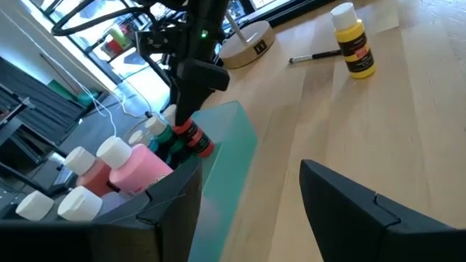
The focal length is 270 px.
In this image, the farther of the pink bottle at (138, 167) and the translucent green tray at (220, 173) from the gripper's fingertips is the translucent green tray.
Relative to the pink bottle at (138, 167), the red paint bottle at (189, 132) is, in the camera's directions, 2.9 centimetres to the right, 2.9 centimetres up and 15.5 centimetres forward.
